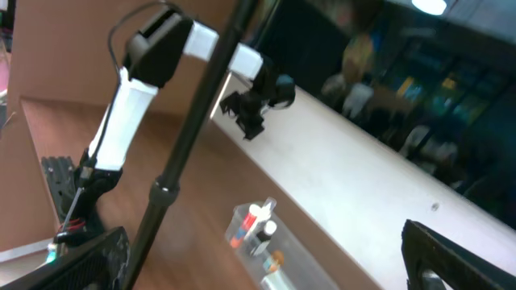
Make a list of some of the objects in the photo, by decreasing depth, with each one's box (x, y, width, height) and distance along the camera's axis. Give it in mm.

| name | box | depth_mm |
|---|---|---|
| white capped bottle | [250, 221, 27, 35] | 698 |
| clear plastic bin | [226, 203, 113, 87] | 691 |

